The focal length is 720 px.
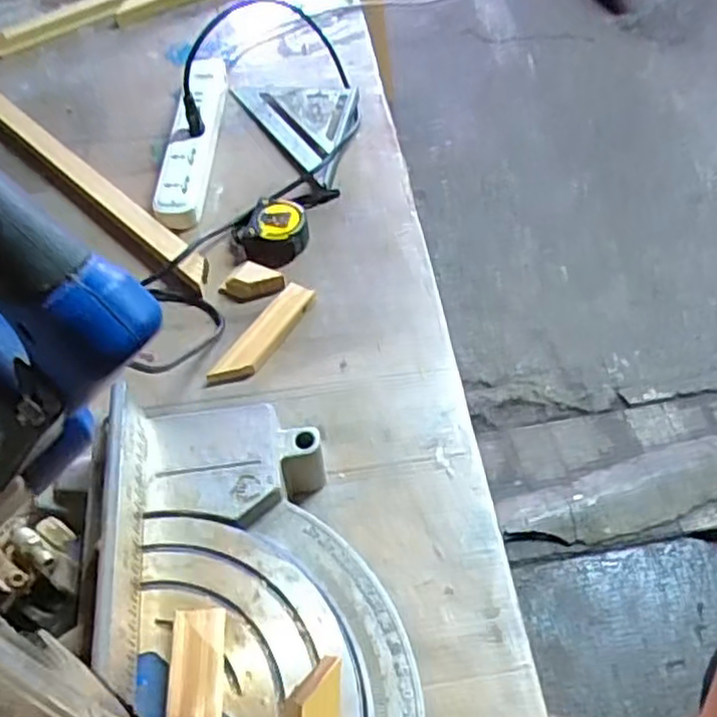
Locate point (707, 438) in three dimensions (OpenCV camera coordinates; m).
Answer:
(0.738, 0.169, 1.514)

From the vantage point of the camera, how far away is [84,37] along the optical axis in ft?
3.505

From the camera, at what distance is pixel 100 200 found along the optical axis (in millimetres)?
851

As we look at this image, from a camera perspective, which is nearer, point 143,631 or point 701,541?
point 143,631

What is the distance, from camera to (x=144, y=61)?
1.050m

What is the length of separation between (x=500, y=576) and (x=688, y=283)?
146.7cm

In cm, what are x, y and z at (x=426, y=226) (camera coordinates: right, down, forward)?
(18.0, -35.1, 190.3)

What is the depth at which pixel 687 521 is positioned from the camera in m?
1.415

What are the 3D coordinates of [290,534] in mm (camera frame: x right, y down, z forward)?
(-54, 139, 565)

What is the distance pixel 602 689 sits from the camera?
48.87 inches

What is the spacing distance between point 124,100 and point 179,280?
390mm

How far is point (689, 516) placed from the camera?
141.9 centimetres

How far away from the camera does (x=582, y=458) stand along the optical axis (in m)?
1.503

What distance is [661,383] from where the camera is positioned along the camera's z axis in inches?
63.90

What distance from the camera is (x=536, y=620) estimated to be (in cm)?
130.5

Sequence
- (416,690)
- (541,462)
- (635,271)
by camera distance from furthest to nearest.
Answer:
(635,271) > (541,462) > (416,690)

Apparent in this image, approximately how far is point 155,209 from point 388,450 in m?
0.402

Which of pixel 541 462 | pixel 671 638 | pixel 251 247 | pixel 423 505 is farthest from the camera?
pixel 541 462

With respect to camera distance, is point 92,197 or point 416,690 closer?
point 416,690

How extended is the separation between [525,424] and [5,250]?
145.3 centimetres

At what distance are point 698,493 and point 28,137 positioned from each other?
1342mm

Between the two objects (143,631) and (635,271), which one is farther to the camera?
(635,271)

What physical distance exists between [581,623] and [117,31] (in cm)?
127.1
